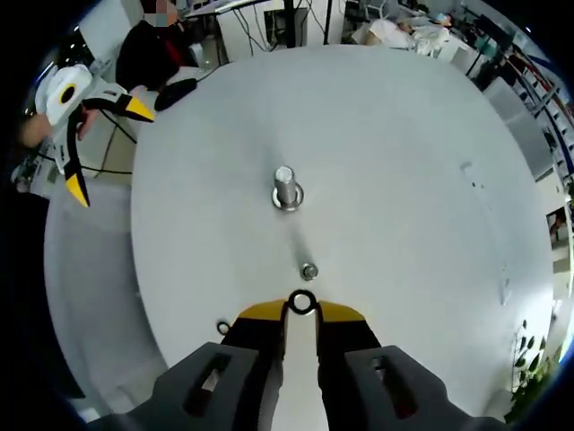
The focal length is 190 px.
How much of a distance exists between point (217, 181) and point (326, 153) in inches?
6.02

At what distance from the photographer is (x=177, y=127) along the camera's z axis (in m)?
0.274

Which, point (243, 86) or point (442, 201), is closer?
point (442, 201)

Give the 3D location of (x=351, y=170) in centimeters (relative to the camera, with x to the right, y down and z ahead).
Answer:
(7.6, -6.6, 23.9)

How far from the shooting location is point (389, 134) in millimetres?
257

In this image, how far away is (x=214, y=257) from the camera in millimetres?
213

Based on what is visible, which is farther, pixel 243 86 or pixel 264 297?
pixel 243 86

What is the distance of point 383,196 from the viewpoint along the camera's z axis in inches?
9.01

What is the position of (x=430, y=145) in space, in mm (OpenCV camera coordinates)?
(239, -130, 253)

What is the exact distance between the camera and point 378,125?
0.861ft

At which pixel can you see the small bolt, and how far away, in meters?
[308,270], 0.205 meters

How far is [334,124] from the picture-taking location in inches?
10.31

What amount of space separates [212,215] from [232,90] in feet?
0.832

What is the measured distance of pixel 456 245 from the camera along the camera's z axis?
0.680ft

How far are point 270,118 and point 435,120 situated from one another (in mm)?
333

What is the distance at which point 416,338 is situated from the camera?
6.96 inches

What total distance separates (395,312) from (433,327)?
0.079 m

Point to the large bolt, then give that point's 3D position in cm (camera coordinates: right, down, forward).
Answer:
(286, 189), at (-0.6, -2.8, 17.0)

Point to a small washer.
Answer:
(292,303)

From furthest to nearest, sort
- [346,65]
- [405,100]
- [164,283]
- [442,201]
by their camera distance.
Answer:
[346,65]
[405,100]
[442,201]
[164,283]
